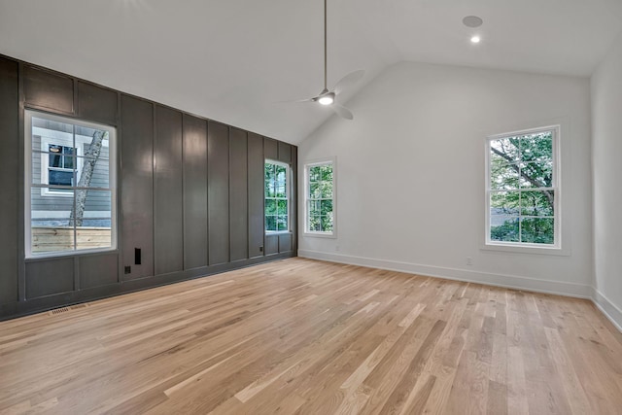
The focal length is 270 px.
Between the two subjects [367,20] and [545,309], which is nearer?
[545,309]

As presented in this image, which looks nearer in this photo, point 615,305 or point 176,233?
point 615,305

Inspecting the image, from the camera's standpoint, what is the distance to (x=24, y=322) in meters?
2.91

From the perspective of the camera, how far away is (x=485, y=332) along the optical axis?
265 centimetres

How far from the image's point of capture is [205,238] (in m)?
4.96

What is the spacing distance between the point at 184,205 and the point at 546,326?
5.09 meters

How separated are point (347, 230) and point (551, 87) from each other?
3994 mm

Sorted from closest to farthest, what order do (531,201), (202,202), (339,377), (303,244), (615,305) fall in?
1. (339,377)
2. (615,305)
3. (531,201)
4. (202,202)
5. (303,244)

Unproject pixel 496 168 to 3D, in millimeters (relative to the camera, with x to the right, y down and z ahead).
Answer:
(2970, -624, 4383)

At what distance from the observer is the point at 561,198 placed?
3.82 meters

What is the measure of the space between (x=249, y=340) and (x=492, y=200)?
13.7 feet

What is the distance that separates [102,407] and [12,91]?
3553mm

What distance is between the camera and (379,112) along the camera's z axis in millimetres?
5512

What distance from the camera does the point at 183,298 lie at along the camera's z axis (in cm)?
365

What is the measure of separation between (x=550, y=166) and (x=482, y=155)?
872 millimetres

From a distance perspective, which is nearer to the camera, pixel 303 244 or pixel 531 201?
pixel 531 201

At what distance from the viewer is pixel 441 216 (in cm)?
477

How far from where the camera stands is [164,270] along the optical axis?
436 cm

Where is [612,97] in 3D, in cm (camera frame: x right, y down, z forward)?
(320, -116, 290)

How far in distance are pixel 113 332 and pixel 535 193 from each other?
5643mm

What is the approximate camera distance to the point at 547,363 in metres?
2.11

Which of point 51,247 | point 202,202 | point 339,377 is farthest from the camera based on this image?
point 202,202

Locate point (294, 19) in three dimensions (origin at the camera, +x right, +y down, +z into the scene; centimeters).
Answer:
(-23, -263, 383)
